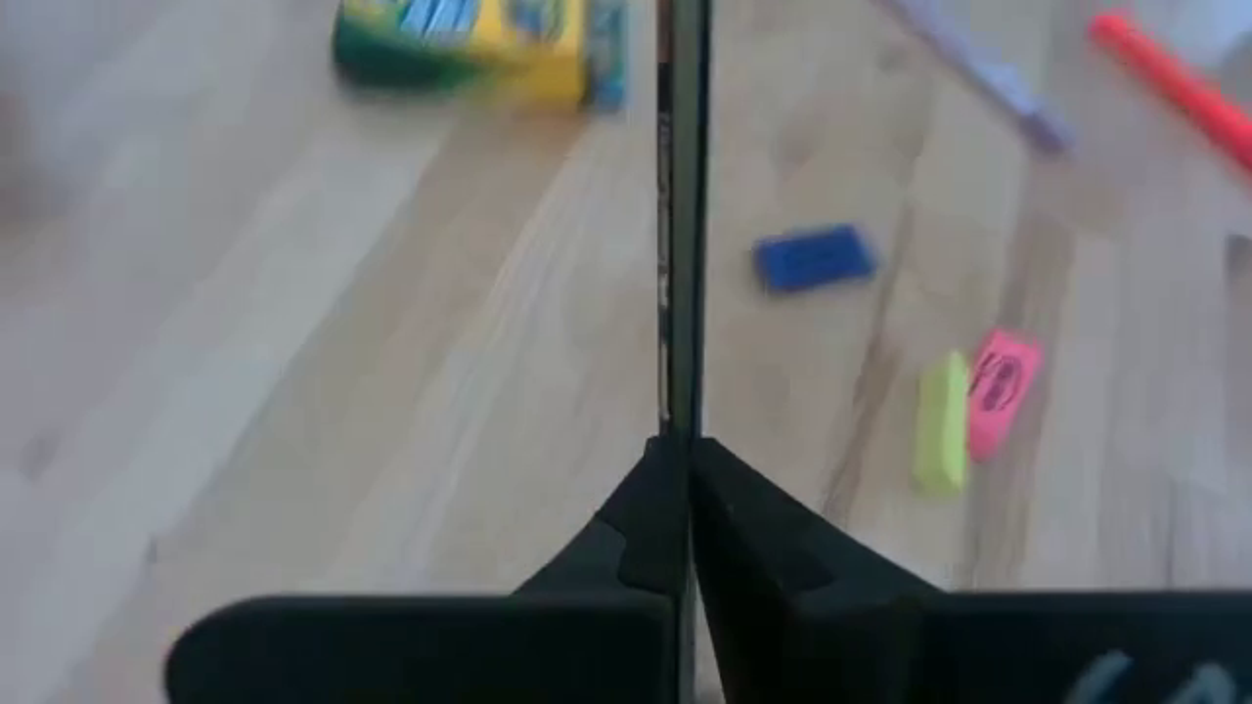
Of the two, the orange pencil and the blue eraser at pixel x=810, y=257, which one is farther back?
the orange pencil
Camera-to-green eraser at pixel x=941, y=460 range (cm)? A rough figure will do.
~21 cm
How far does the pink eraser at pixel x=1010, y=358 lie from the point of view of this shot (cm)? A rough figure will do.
~23 cm
